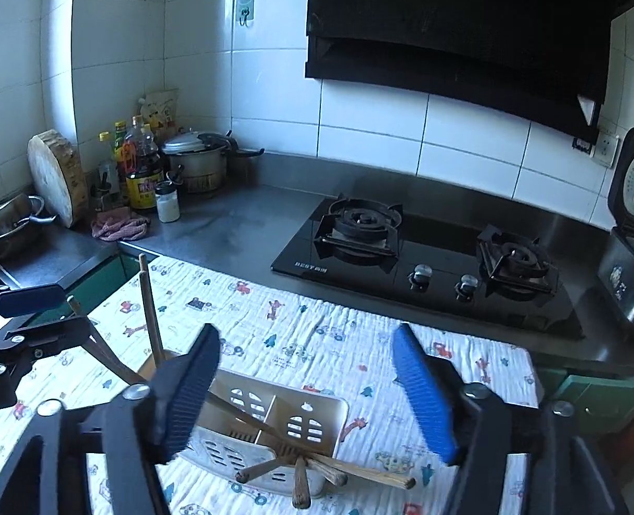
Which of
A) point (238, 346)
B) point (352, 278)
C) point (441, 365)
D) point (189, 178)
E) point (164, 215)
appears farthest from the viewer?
point (189, 178)

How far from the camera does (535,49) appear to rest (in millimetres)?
555

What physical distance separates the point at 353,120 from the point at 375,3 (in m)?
0.377

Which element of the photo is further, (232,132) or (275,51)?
(232,132)

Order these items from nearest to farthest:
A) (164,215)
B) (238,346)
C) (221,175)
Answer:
(238,346)
(164,215)
(221,175)

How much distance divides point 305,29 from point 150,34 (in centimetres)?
59.9

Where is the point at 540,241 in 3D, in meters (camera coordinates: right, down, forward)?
(0.736, -0.046, 0.869)

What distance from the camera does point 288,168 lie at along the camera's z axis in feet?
3.422

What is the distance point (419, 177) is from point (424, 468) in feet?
2.650

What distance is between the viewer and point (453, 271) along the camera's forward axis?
2.365ft

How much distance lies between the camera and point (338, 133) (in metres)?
0.958

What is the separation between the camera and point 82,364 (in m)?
0.392

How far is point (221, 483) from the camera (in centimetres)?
29.0

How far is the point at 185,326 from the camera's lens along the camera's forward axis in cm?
50.0

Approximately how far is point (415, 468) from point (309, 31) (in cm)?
98.7

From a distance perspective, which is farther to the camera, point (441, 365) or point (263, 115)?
point (263, 115)

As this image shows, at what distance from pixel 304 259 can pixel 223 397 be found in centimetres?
45.5

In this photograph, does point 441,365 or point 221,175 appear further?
point 221,175

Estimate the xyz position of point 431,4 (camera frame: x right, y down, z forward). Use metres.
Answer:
(0.304, -0.644, 0.592)

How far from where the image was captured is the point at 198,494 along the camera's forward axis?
271mm

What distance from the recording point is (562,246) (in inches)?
33.22

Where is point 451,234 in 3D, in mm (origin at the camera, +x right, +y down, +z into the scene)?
(391, -64, 875)

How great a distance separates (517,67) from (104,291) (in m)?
1.254
